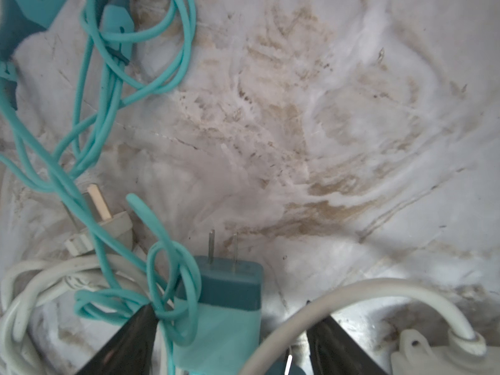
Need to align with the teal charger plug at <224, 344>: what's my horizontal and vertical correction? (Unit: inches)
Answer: Left 0.1 inches and down 0.3 inches.
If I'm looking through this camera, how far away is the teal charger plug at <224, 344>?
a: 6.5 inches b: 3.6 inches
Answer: b: 3.6 inches
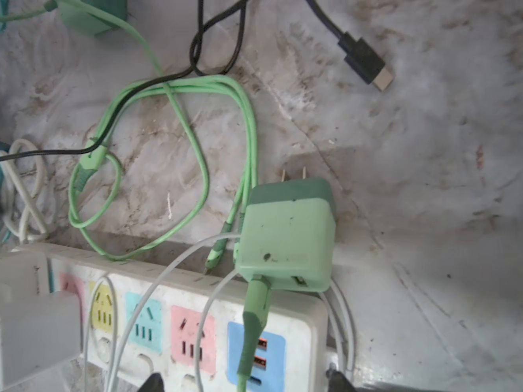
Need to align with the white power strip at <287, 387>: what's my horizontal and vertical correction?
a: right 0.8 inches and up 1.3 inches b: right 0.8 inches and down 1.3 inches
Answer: b: right 0.8 inches and down 1.3 inches
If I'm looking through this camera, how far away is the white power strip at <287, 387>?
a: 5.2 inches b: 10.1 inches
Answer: a: 5.2 inches
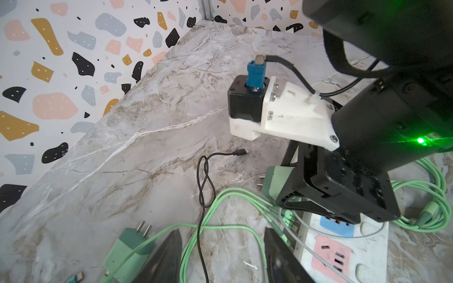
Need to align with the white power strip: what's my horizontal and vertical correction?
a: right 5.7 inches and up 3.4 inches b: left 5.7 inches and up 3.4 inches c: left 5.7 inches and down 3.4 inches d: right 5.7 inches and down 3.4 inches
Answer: d: right 5.7 inches and down 3.4 inches
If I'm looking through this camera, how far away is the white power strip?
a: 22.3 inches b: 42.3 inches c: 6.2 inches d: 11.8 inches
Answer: c: 6.2 inches
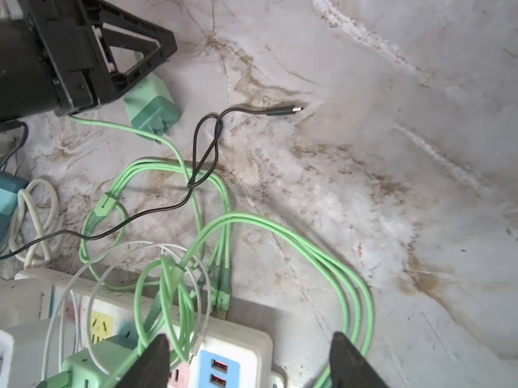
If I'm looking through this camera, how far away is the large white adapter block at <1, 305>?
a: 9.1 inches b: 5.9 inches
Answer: a: 9.1 inches
